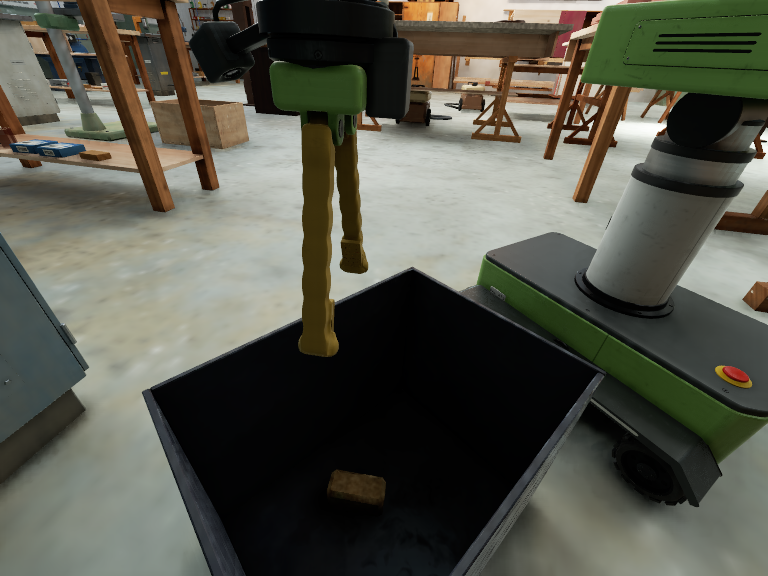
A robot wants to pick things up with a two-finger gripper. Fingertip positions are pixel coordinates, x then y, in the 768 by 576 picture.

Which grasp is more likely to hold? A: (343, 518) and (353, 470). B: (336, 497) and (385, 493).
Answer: A

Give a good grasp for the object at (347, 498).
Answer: [[354, 524], [360, 468]]

